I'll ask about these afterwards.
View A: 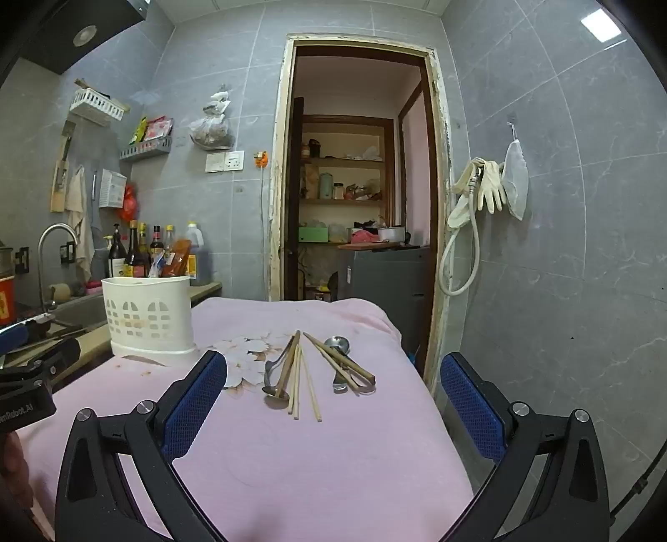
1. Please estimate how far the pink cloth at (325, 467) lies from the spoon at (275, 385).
14.0 cm
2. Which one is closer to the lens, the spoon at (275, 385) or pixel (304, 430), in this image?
Pixel (304, 430)
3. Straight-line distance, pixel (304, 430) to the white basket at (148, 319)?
27.2 cm
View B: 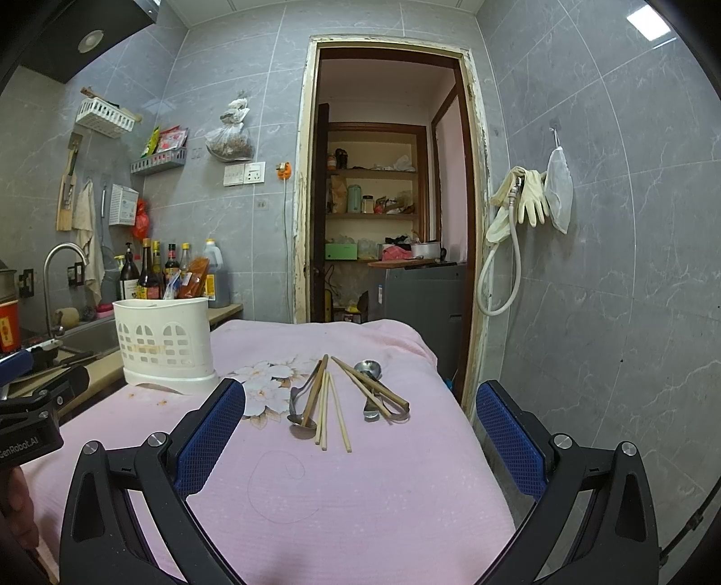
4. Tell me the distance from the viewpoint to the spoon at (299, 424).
27.7 cm
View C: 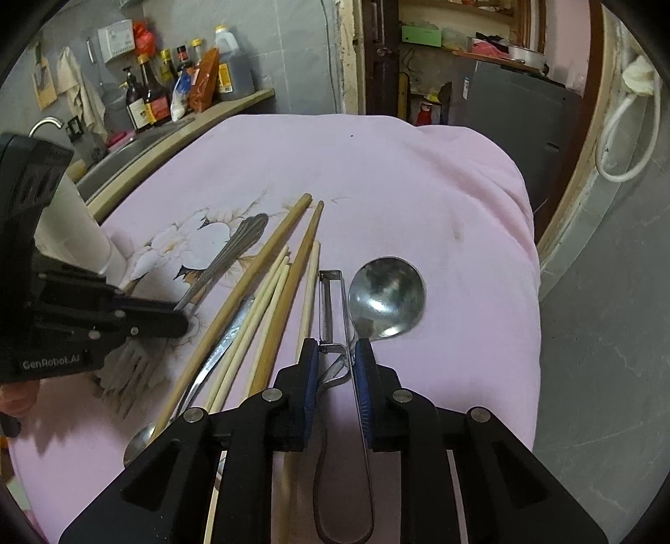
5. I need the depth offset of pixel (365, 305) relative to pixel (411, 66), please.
-113.9 cm
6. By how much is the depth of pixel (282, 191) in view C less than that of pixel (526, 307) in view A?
41.7 cm
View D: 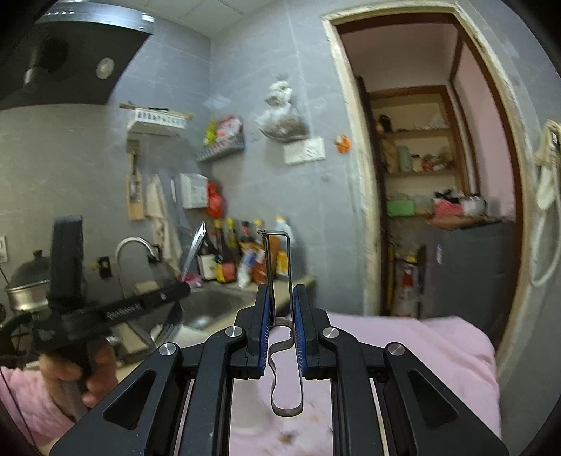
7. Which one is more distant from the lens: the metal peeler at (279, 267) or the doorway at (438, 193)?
The doorway
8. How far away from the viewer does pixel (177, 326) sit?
19.7 cm
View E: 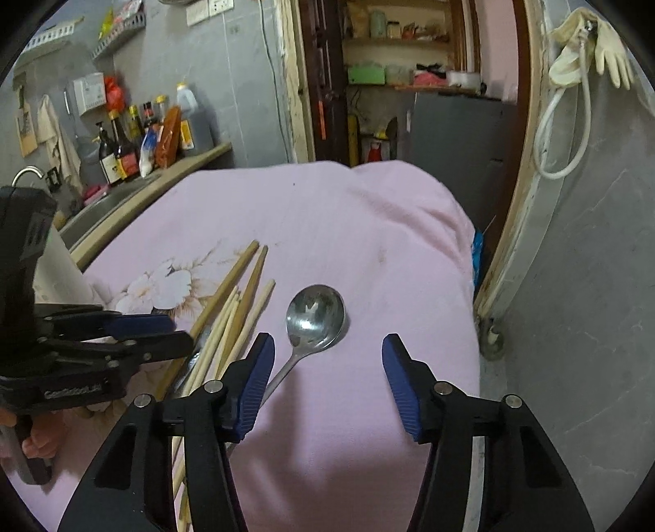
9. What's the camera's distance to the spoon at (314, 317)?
15.6 cm
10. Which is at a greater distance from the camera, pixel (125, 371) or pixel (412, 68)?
Pixel (412, 68)
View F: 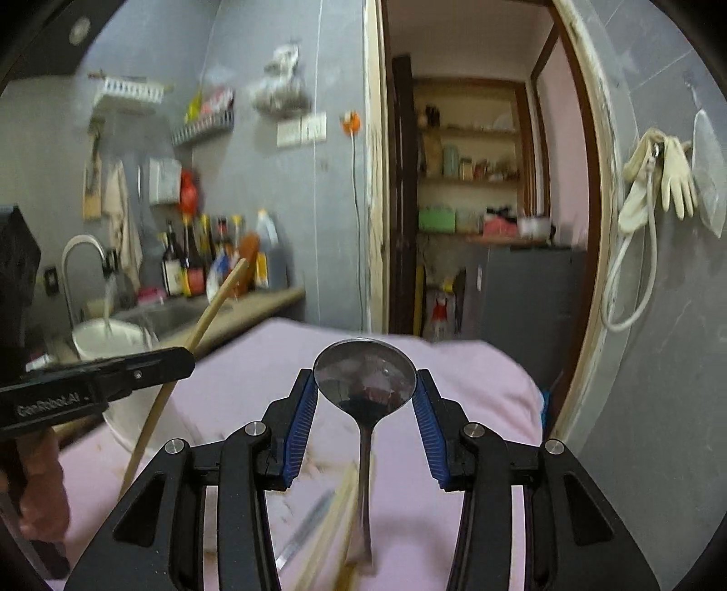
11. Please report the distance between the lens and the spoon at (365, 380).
11.4 cm
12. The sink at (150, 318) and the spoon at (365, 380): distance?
89.7 cm
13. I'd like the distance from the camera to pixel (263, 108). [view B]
88.0 cm
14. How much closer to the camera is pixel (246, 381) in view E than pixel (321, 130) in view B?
156.7 cm
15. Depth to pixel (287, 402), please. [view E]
12.9 cm
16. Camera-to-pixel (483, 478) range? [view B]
18.9 cm
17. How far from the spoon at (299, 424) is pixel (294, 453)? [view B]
4.5 cm
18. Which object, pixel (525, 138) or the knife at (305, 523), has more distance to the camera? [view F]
Pixel (525, 138)
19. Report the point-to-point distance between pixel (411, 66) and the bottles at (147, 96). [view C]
165.3 cm
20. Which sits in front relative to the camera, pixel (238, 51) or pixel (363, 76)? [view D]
Pixel (238, 51)
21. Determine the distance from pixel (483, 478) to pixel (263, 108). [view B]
126.4 cm
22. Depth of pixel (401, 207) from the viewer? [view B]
223.9 cm
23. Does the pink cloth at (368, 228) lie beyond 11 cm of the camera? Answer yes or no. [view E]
Yes
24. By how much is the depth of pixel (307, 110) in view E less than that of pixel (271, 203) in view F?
20.9 cm
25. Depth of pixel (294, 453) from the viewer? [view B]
23.3 cm
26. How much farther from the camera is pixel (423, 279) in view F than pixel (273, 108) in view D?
104.5 cm
